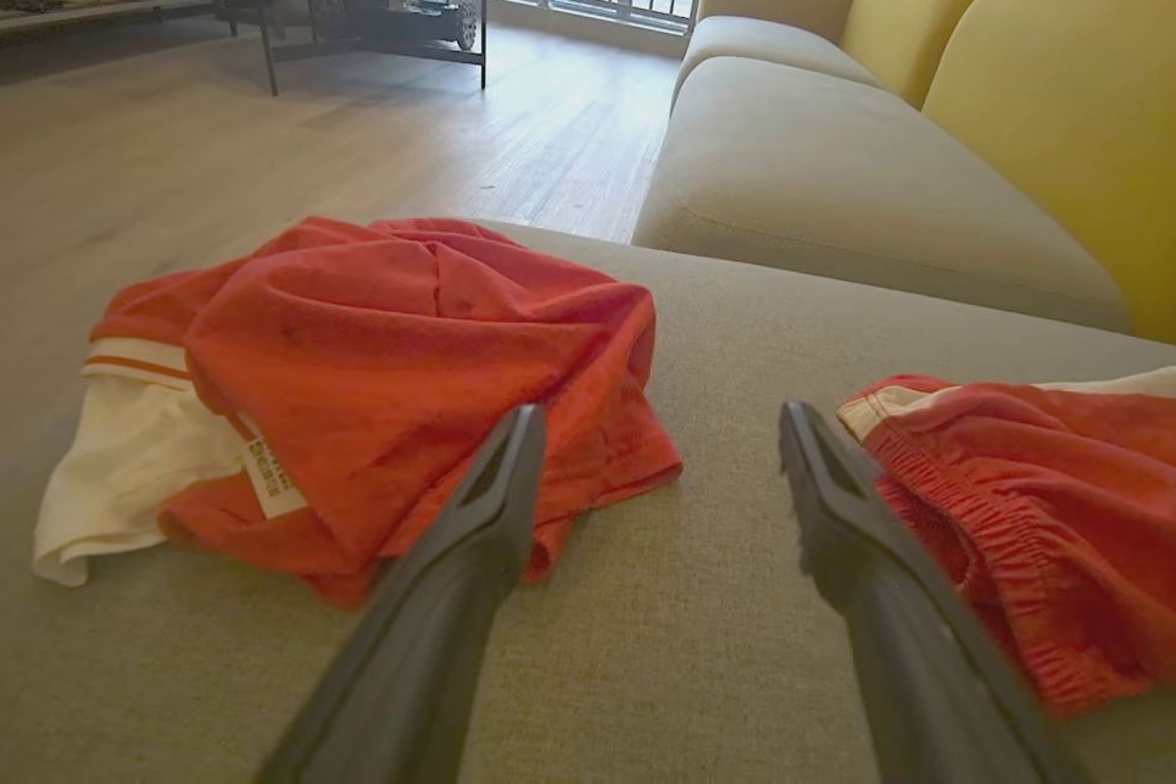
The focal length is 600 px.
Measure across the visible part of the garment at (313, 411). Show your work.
Actual span ≈ 23.9 cm
Edge pixels: (85, 409), (652, 415)
Apparent span = √((652 − 85)² + (415 − 409)²) = 567 px
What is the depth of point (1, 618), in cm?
17.4
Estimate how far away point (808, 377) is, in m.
0.324
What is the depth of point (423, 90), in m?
2.061
